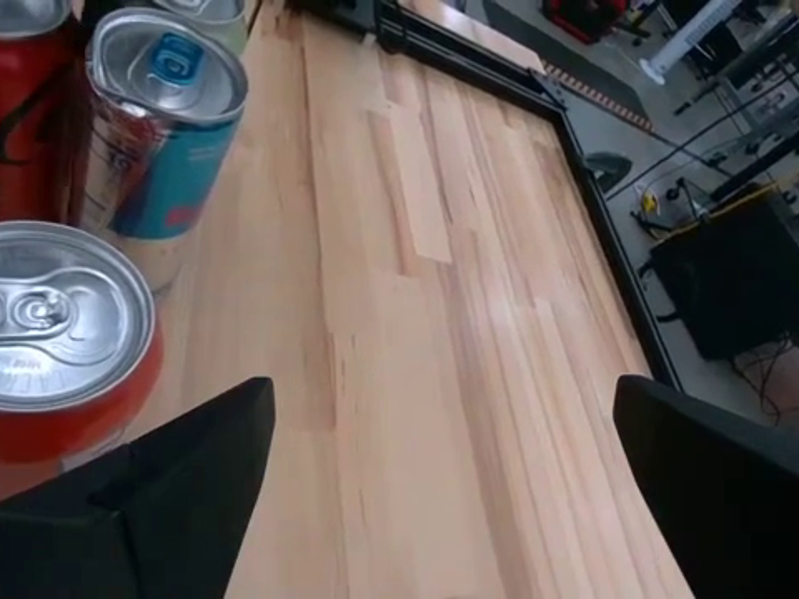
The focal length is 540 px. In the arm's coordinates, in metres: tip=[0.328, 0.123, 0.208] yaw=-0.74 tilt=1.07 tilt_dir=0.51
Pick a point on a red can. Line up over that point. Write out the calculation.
Red can: at (14, 341)
Spot straight below the gripper: (196, 569)
Gap right in the picture ≈ -0.084 m
Gap up in the picture ≈ 0.018 m
Picture right, in the arm's axes = (cos(yaw), sin(yaw)) = (cos(-0.74), sin(-0.74)) = (0.738, -0.674)
Picture up, in the arm's axes = (-sin(yaw), cos(yaw)) = (0.674, 0.738)
Move = gap right × picture right + gap up × picture up = -0.084 × (0.738, -0.674) + 0.018 × (0.674, 0.738) = (-0.050, 0.070) m
New position = tip + move = (0.328, 0.123) + (-0.050, 0.070) = (0.278, 0.193) m
Distance to move = √((-0.050)² + 0.070²) = 0.086 m
Lined up already (within 0.02 m)? 0.086 ≥ 0.02, so no
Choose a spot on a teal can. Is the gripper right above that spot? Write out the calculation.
Teal can: at (155, 117)
Spot straight below the gripper: (196, 569)
Gap right in the picture ≈ -0.075 m
Gap up in the picture ≈ 0.102 m
Picture right, in the arm's axes = (cos(yaw), sin(yaw)) = (cos(-0.74), sin(-0.74)) = (0.738, -0.674)
Picture up, in the arm's axes = (-sin(yaw), cos(yaw)) = (0.674, 0.738)
Move = gap right × picture right + gap up × picture up = -0.075 × (0.738, -0.674) + 0.102 × (0.674, 0.738) = (0.013, 0.126) m
New position = tip + move = (0.328, 0.123) + (0.013, 0.126) = (0.341, 0.249) m
Distance to move = √(0.013² + 0.126²) = 0.127 m
Lined up (within 0.02 m)? 0.127 ≥ 0.02, so no
